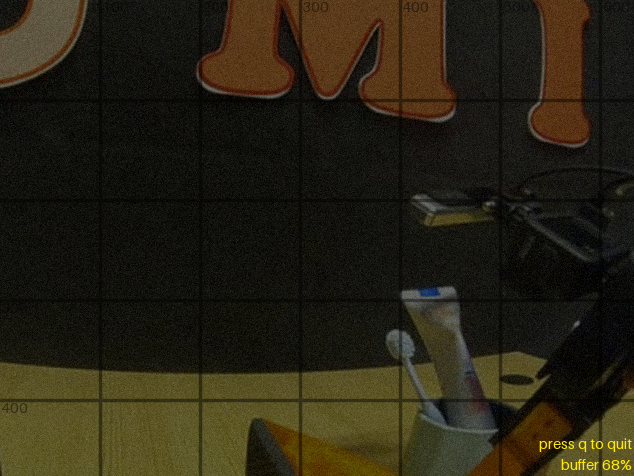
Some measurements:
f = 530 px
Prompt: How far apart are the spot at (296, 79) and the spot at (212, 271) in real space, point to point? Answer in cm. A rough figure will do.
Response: 30

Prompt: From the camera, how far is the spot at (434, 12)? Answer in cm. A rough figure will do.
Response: 68

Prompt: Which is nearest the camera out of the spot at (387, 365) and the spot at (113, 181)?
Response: spot at (113, 181)

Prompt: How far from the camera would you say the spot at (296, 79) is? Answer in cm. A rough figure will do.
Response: 62

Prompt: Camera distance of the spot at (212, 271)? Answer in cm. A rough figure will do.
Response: 65

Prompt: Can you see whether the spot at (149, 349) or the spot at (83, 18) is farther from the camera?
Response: spot at (149, 349)

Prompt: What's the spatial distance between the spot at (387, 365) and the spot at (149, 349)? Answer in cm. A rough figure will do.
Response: 39

